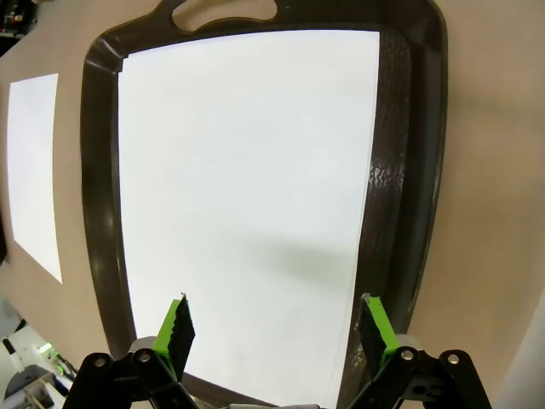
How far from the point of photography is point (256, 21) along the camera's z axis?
0.179 meters

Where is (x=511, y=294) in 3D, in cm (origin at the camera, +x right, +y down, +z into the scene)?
(15.2, 5.2, 15.3)

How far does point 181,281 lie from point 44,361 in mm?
869

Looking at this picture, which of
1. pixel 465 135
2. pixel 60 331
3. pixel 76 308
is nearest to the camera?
pixel 465 135

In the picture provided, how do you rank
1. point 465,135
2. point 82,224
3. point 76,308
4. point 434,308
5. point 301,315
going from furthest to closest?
point 76,308 > point 82,224 > point 301,315 > point 434,308 > point 465,135

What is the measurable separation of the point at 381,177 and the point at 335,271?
68mm

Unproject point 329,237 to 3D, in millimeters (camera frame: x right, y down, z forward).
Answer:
(34, 15, 194)

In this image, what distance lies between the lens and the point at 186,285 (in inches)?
9.98

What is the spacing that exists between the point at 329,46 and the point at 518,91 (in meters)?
0.119

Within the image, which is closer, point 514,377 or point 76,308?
point 514,377

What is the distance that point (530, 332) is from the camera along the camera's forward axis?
150 mm

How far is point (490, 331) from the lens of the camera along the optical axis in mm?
163

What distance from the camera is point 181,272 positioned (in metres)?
0.252

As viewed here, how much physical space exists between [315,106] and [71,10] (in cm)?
33.7

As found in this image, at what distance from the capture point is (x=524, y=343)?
152mm

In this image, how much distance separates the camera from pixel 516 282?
151 mm

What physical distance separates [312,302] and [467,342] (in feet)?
0.383

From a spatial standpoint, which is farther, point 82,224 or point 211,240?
point 82,224

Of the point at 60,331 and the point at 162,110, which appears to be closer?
the point at 162,110

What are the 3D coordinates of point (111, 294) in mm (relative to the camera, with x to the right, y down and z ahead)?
(-176, 87, 290)

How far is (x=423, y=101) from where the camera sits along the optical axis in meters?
0.149

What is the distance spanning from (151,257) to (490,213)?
26.9 cm

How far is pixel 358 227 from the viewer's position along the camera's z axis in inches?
7.29
